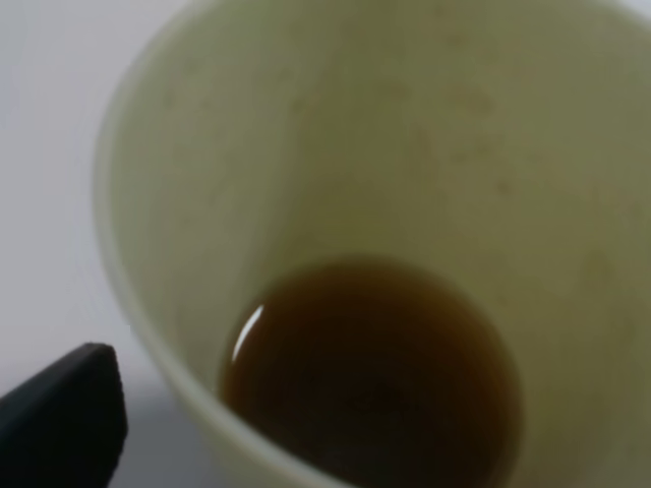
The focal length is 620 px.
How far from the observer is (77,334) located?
0.176 m

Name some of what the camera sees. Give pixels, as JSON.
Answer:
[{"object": "liquid", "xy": [371, 370]}]
